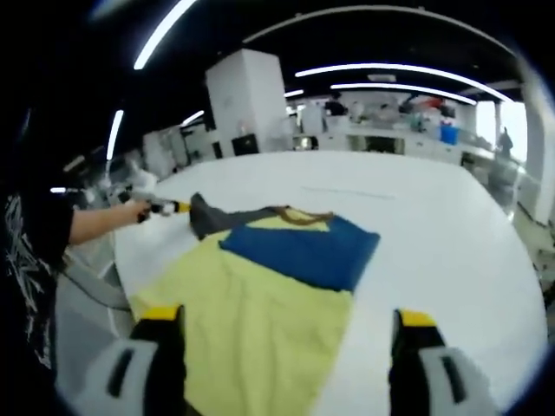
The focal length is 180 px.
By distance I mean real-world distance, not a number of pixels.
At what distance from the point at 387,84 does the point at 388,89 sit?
0.190 metres

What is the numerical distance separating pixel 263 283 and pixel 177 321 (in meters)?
0.199

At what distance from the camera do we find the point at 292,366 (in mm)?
156

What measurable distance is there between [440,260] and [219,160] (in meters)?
1.613

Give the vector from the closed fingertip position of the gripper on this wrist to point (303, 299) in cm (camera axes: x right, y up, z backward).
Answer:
(1.3, -4.9, -10.5)

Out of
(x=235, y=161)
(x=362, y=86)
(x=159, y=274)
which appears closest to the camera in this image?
(x=159, y=274)

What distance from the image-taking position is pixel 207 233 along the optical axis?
41.4 cm

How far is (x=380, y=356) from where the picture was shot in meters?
0.141

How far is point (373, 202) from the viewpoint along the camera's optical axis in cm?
43.0

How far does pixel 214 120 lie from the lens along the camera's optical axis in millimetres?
2843

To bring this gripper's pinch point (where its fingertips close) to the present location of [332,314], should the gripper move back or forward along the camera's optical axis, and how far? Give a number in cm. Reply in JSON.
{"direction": "forward", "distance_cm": 7.5}

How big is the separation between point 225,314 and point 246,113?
9.894 ft

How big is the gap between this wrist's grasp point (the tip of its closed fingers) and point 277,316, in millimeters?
113

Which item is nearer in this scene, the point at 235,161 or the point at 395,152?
the point at 235,161

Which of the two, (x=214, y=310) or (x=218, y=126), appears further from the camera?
(x=218, y=126)

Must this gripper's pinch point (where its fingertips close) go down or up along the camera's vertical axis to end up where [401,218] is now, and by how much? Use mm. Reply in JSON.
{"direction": "up", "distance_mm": 64}

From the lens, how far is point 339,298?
0.714 feet

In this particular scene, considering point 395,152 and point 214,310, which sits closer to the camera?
point 214,310

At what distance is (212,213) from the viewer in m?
0.468

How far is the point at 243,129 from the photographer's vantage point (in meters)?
2.608

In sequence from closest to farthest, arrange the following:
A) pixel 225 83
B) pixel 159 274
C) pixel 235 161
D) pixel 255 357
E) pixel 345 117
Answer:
pixel 255 357
pixel 159 274
pixel 235 161
pixel 345 117
pixel 225 83

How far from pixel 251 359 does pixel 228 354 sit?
32 mm

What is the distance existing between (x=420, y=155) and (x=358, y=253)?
222.0 cm

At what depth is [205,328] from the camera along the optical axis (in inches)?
8.36

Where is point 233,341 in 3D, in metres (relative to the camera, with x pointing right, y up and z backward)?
(-0.066, -0.153, -0.193)

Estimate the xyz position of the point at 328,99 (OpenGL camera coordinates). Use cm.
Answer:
(127.2, 363.4, -435.5)

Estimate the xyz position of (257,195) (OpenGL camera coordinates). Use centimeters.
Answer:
(-8.8, 9.0, -58.9)
